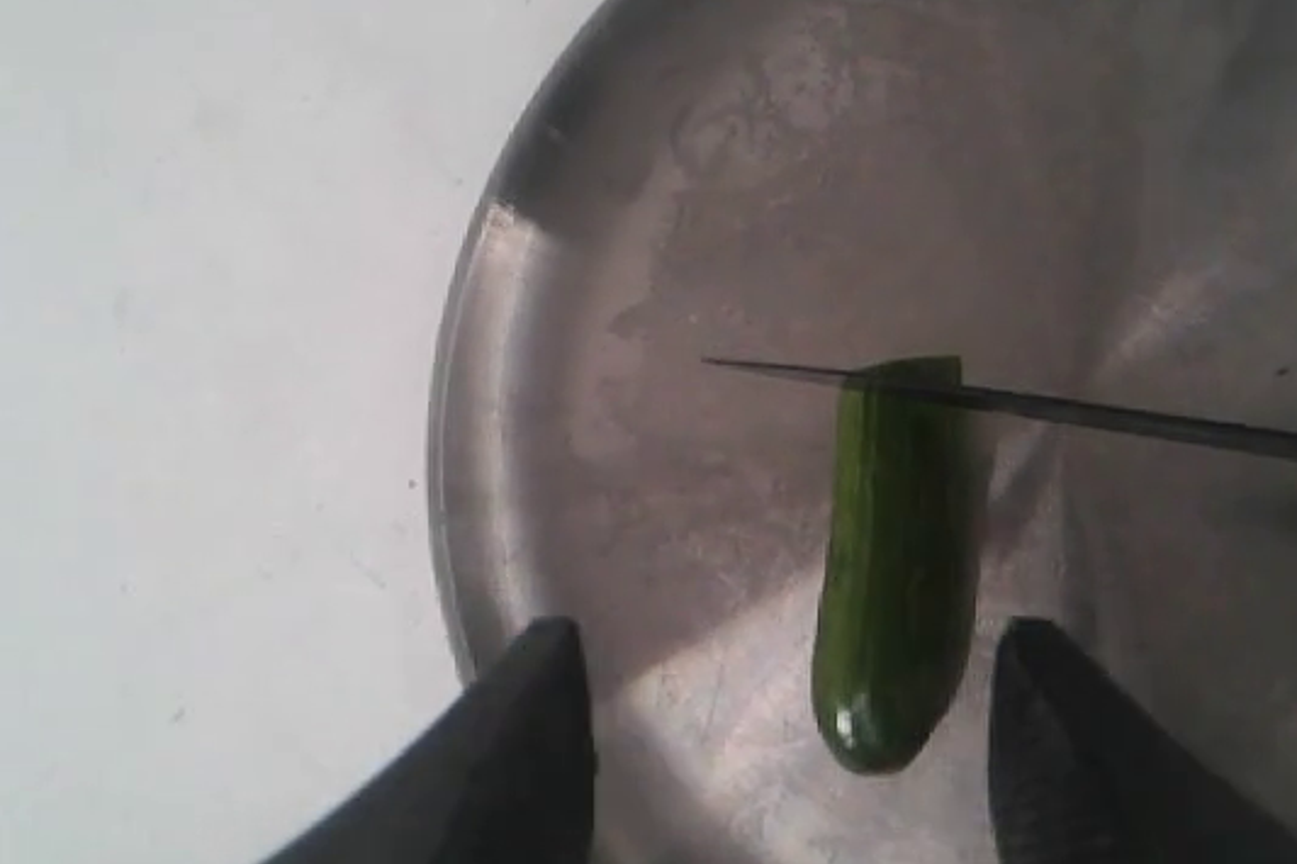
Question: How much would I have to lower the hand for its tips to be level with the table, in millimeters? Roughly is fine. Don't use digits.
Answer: One hundred nineteen millimetres.

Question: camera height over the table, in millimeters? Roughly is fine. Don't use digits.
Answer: Two hundred thirty-nine millimetres.

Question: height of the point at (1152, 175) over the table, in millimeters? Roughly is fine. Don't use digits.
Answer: Zero millimetres.

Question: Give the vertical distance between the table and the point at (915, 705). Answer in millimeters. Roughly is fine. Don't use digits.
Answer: Twenty-eight millimetres.

